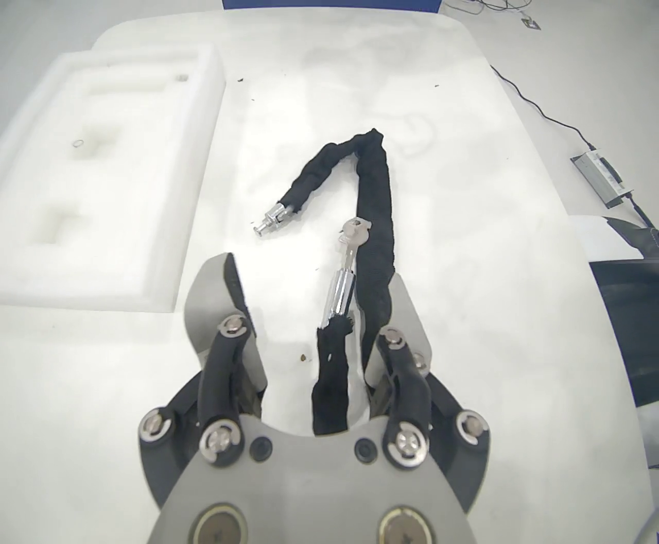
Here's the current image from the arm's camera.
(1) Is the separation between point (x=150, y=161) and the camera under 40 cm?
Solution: Yes.
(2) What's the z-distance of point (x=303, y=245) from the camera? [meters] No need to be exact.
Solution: Roughly 0.23 m.
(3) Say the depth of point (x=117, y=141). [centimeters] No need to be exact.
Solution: I'd say 23 cm.
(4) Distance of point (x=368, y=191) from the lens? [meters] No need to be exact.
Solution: About 0.23 m.
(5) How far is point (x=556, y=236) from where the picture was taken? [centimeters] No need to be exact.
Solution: That's 24 cm.
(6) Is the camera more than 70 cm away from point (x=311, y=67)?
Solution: No.
